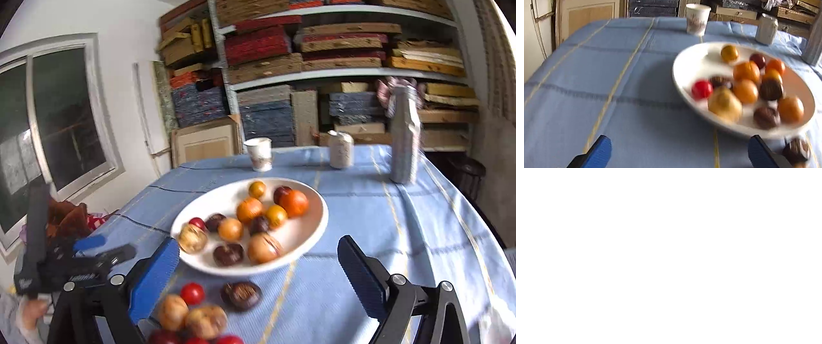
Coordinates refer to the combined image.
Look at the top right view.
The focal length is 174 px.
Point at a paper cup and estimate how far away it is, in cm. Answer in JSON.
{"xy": [697, 18], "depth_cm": 45.3}
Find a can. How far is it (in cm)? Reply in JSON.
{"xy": [766, 28], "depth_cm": 46.0}
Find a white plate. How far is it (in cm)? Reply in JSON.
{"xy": [682, 73], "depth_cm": 27.8}
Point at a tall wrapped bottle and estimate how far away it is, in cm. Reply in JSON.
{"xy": [820, 35], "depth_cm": 37.1}
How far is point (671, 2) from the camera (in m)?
1.22
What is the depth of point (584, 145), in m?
0.19
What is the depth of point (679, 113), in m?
0.24
